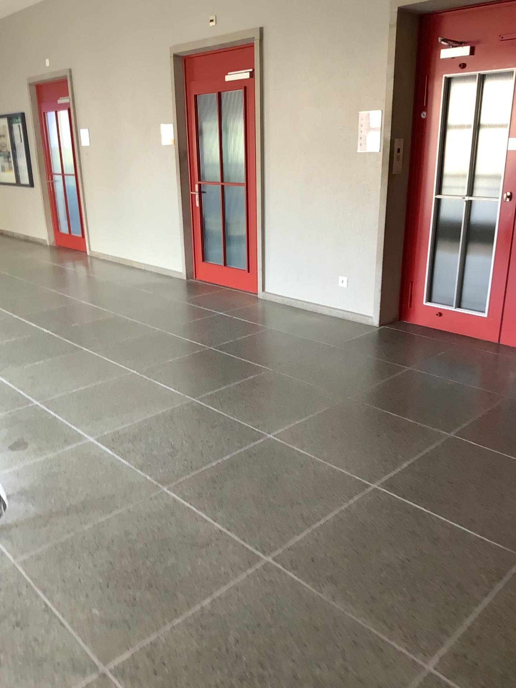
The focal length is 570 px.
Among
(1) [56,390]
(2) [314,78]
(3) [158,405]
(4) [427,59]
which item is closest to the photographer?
(3) [158,405]

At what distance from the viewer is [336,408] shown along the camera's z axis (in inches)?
134

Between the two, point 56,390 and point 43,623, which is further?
point 56,390

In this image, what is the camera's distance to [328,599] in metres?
1.97

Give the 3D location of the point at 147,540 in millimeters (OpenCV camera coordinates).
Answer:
(-441, 786, 2279)

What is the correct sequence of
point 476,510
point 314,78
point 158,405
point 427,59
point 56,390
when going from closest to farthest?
point 476,510, point 158,405, point 56,390, point 427,59, point 314,78

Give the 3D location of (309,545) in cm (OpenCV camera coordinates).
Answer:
(19, 79, 224)

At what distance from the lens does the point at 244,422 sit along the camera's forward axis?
3248mm

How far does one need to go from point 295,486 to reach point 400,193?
2.85m

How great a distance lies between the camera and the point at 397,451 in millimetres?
2918

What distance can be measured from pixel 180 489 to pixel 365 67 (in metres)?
3.54

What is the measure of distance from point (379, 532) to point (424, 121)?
10.9 ft

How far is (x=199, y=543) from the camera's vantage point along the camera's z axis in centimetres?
226

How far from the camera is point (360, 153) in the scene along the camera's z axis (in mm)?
4637

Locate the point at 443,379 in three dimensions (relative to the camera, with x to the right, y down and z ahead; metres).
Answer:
(1.22, 0.24, 3.80)

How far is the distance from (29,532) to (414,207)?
143 inches

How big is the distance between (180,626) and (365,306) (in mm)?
3550

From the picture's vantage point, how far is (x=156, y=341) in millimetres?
4570

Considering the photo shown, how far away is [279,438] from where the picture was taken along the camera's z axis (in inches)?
121

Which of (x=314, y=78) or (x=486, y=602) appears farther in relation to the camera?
(x=314, y=78)

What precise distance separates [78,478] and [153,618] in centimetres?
100

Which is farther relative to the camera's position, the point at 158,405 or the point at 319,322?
the point at 319,322

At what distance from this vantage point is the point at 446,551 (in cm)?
220
